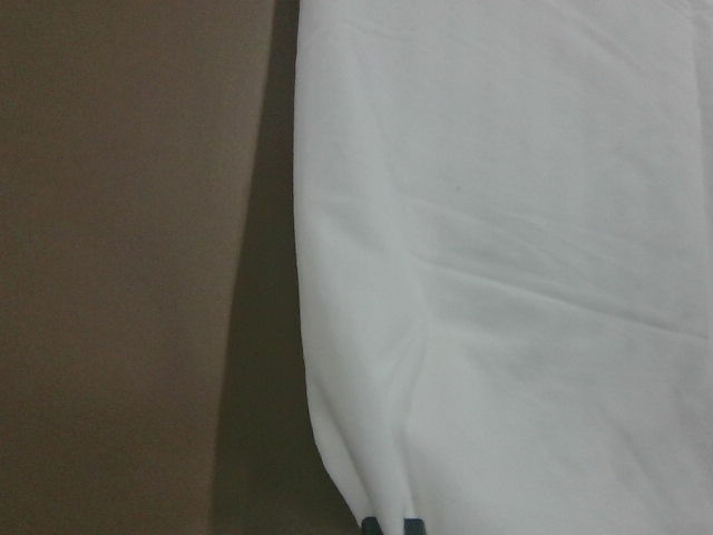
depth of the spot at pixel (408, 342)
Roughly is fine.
approximately 0.20 m
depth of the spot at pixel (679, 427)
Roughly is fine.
approximately 0.26 m
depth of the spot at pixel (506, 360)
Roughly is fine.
approximately 0.22 m
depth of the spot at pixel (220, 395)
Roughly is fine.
approximately 0.17 m
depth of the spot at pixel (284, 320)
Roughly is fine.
approximately 0.19 m
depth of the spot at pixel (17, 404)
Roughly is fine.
approximately 0.15 m
